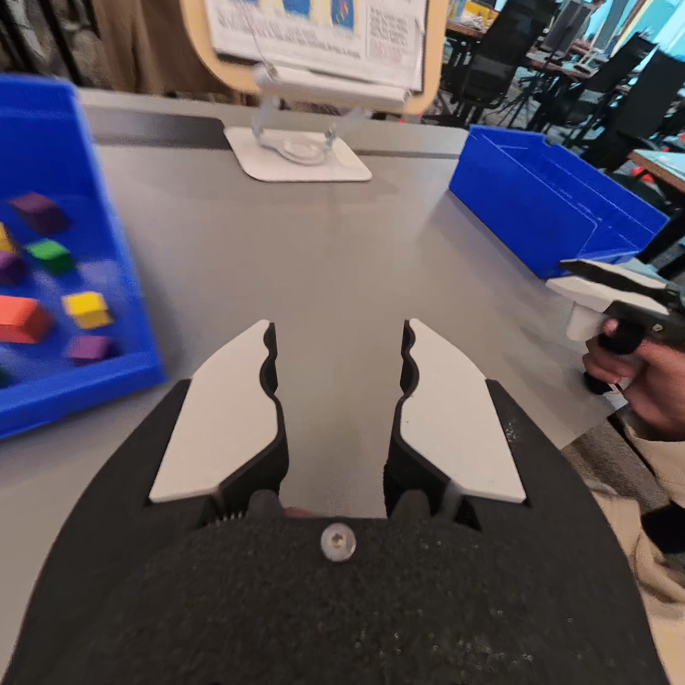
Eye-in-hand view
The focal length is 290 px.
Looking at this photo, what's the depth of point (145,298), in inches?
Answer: Approximately 10.8 inches
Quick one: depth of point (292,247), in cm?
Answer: Approximately 36.6 centimetres
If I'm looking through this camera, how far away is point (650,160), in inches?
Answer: Approximately 49.8 inches
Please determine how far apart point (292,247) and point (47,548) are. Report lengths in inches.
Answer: Approximately 13.0 inches
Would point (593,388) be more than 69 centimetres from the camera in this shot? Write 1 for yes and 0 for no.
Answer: 0
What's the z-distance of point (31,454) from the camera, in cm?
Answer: Approximately 19.0 centimetres
